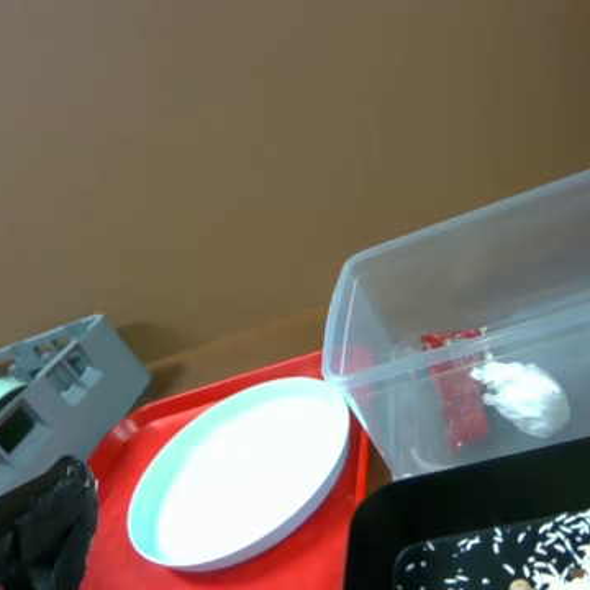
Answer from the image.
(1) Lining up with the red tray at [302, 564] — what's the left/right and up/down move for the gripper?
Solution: 3.0 centimeters left, then 21.1 centimeters down
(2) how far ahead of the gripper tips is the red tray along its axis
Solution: 15.1 centimeters
